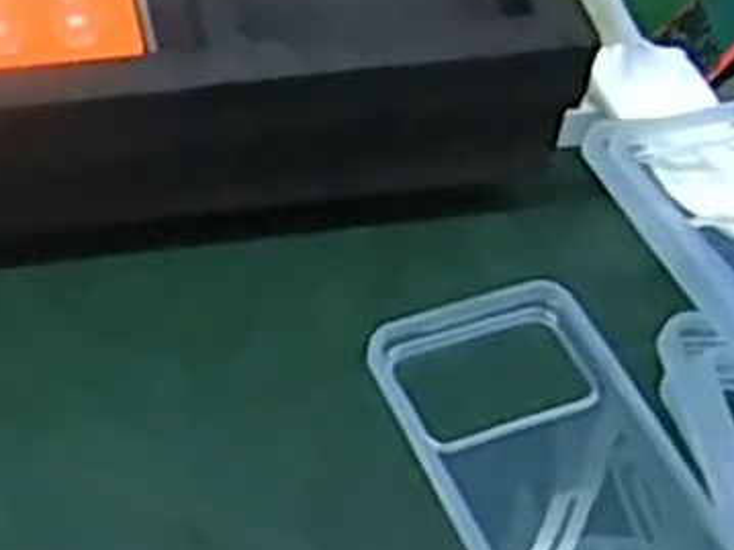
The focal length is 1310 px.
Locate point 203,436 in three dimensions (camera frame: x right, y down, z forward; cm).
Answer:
(-5.6, 5.5, 44.4)

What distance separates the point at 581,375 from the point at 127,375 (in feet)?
0.523

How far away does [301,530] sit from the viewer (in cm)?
41.9

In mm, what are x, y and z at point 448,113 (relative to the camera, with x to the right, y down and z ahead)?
(29, -57, 471)

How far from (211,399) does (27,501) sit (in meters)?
0.076

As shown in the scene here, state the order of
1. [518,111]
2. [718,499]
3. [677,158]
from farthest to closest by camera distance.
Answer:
[677,158] > [518,111] > [718,499]

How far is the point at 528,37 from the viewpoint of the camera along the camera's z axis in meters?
0.460

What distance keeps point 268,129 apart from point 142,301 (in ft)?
0.263

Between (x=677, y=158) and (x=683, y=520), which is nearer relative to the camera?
(x=683, y=520)

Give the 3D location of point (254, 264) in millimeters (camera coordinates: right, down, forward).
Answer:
(-43, -4, 494)

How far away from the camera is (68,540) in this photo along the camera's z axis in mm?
403

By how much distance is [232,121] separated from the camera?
0.444 meters

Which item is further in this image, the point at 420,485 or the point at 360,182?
the point at 360,182

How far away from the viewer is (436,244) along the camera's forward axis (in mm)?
510

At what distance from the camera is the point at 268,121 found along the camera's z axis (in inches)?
17.73

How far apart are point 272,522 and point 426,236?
0.471 feet

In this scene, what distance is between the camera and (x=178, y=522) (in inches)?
16.23

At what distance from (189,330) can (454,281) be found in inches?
4.10

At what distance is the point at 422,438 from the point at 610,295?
0.105 meters

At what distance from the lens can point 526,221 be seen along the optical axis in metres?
0.516

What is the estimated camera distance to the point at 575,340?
46.9 centimetres

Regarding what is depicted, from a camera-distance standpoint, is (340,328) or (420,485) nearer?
(420,485)

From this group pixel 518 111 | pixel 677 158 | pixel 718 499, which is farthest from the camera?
pixel 677 158
